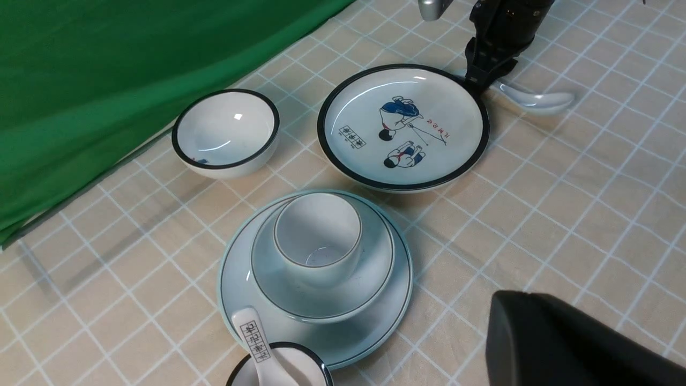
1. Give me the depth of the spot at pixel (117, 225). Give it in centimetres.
50.9 centimetres
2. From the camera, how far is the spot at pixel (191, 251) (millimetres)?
486 millimetres
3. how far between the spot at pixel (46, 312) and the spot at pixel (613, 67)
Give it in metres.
0.683 metres
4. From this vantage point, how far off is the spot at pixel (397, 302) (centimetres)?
42.6 centimetres
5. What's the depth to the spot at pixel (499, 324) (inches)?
4.2 inches
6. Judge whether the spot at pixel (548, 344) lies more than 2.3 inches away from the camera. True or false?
true
